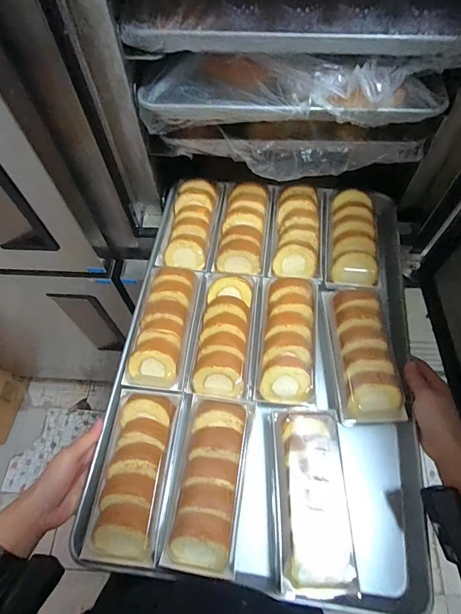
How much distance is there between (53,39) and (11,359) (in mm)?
1219

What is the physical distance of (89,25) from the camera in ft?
1.309

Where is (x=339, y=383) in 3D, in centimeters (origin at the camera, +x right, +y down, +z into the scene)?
(14.3, 10.1, 48.0)

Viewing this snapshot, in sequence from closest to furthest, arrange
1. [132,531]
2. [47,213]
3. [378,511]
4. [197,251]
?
[132,531], [378,511], [197,251], [47,213]

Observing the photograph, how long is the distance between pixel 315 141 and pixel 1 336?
1.229 metres

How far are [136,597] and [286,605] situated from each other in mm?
155

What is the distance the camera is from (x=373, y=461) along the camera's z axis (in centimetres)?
47.7

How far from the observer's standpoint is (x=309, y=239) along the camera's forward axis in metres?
0.582

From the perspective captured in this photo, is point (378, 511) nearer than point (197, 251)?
Yes

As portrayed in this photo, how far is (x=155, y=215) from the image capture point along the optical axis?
69.2 centimetres

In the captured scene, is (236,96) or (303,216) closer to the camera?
(236,96)

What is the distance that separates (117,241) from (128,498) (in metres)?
0.432

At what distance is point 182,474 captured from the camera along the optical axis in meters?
0.441

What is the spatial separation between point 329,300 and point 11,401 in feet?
4.402

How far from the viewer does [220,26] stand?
1.349 feet

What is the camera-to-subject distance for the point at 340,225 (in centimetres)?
58.4

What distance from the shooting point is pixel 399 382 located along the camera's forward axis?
18.09 inches

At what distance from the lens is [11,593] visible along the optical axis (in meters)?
0.352

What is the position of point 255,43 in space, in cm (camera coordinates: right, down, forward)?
(2.9, -30.7, 42.3)

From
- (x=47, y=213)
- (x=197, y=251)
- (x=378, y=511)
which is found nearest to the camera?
(x=378, y=511)

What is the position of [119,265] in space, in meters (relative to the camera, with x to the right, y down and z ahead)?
(-0.212, -0.079, 0.695)

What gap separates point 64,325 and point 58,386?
0.796 feet

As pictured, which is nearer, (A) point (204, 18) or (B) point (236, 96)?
(A) point (204, 18)
